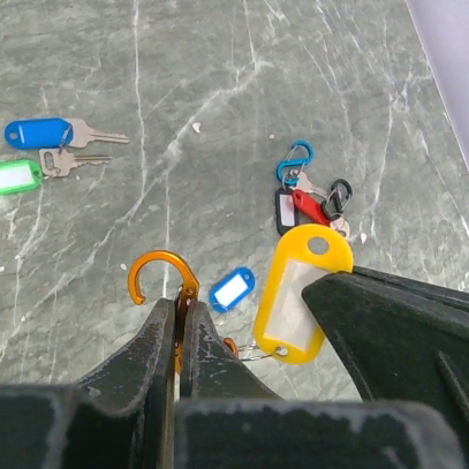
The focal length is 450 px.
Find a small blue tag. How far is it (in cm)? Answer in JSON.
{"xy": [232, 289], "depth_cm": 36.8}
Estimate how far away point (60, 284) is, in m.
0.32
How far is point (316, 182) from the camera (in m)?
0.43
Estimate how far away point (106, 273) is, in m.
0.33
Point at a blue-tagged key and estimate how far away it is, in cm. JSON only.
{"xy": [42, 131], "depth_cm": 32.9}
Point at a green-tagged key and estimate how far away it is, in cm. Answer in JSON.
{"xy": [6, 178], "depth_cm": 31.6}
